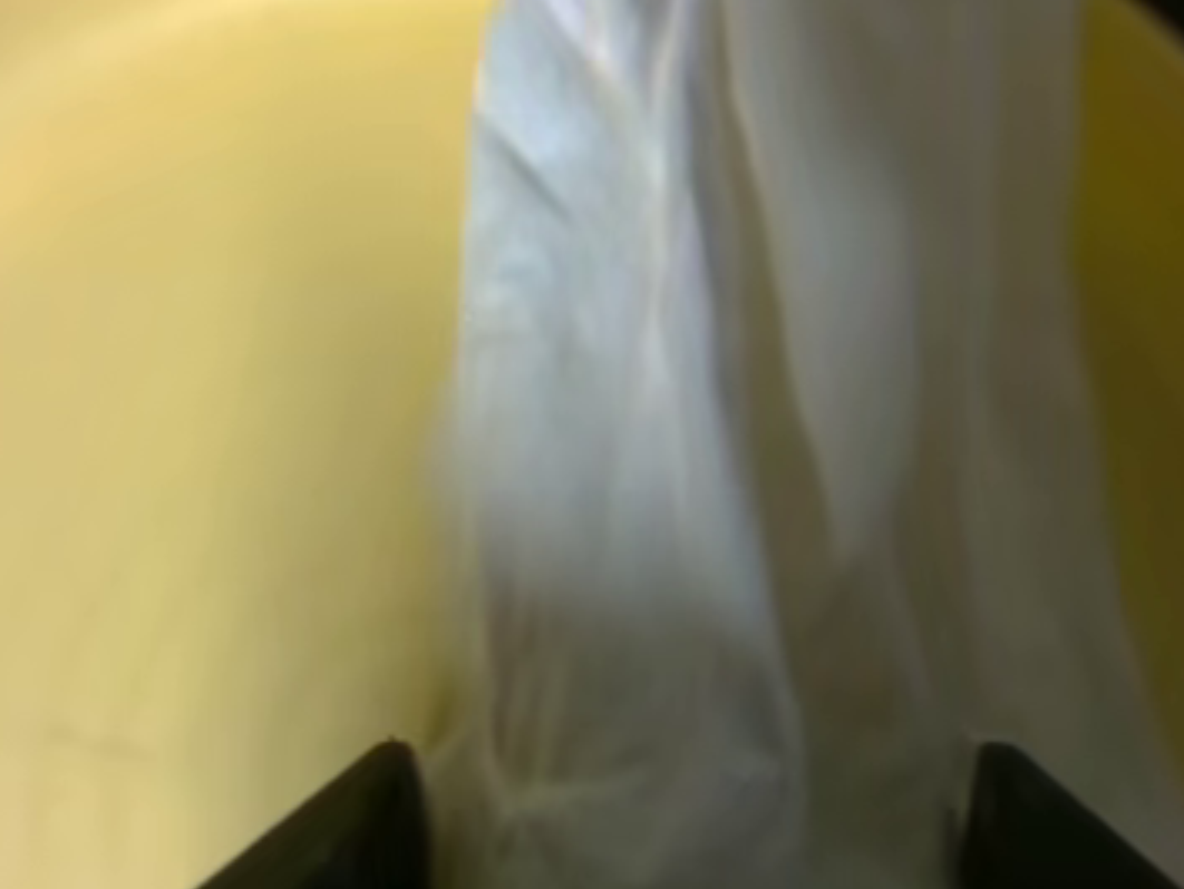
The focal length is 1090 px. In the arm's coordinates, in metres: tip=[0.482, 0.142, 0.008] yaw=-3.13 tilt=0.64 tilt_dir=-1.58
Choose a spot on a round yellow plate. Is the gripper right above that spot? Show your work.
Round yellow plate: pixel (48, 111)
Where the gripper would land: (680, 841)
Error right in the image ≈ -0.060 m
Error up in the image ≈ 0.066 m
Image right, in the arm's axes = (cos(yaw), sin(yaw)) = (cos(-3.13), sin(-3.13)) = (-1.000, -0.012)
Image up, in the arm's axes = (-sin(yaw), cos(yaw)) = (0.012, -1.000)
Move = error right · image right + error up · image up = -0.060 · (-1.000, -0.012) + 0.066 · (0.012, -1.000) = (0.061, -0.065) m
Target = tip + move = (0.482, 0.142) + (0.061, -0.065) = (0.543, 0.077) m
Length of the move = √(0.061² + (-0.065)²) = 0.089 m
Lined up (within 0.02 m)? 0.089 ≥ 0.02, so no
